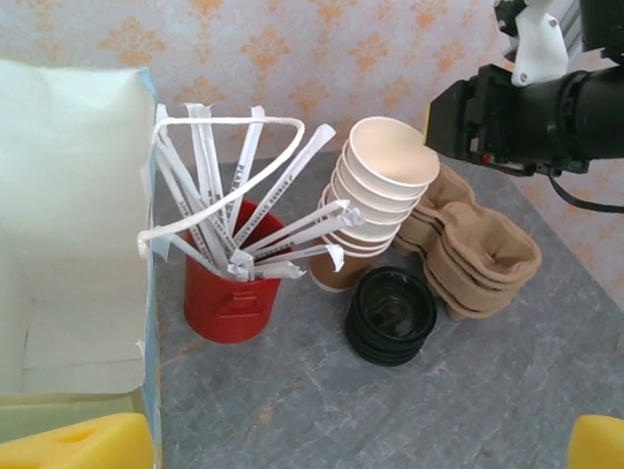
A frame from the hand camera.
tool tip to the white paper bag @ 60,220 (cm) = 34.7
